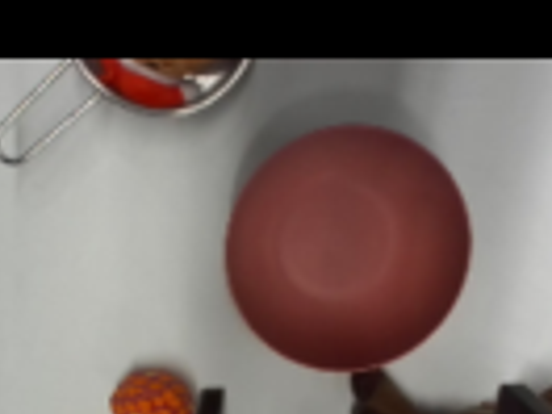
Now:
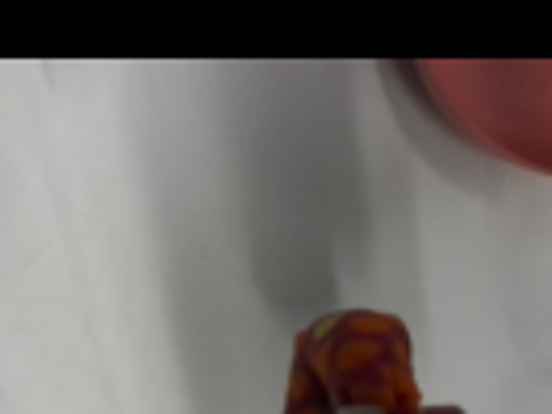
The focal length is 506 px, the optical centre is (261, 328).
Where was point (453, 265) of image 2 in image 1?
[246, 373]
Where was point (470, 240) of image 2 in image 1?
[259, 362]
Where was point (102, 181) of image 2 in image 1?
[38, 261]
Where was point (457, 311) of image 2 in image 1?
[242, 401]
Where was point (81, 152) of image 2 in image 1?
[29, 240]
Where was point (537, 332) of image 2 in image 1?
out of view
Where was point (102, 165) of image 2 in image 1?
[40, 251]
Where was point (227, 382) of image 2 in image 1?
[88, 404]
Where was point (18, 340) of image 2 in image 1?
out of view
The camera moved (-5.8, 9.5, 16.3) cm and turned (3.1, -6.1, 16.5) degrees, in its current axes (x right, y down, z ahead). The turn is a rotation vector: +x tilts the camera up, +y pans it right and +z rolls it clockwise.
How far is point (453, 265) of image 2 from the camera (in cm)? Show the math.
Match in image 1: (246, 373)
Lens distortion: small
Corrected for the turn = (246, 373) rotated by (-3.1, 6.1, -16.5) degrees = (317, 395)
Shift in x = 317 - 453 = -136 px
Pixels from centre = 317 - 261 = 56 px
Depth = (focal length × move right - pixels from centre × move ahead) / shift = (506 × (-5.8) - 56 × 16.3) / (-136) = (-2934.8 - 912.8) / (-136) = -3847.6 / (-136) = 28.3 cm
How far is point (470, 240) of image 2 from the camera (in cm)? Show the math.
Match in image 1: (259, 362)
Lens distortion: small
Corrected for the turn = (259, 362) rotated by (-3.1, 6.1, -16.5) degrees = (326, 381)
Shift in x = 326 - 470 = -144 px
Pixels from centre = 326 - 261 = 65 px
Depth = (focal length × move right - pixels from centre × move ahead) / shift = (506 × (-5.8) - 65 × 16.3) / (-144) = (-2934.8 - 1059.5) / (-144) = -3994.3 / (-144) = 27.7 cm
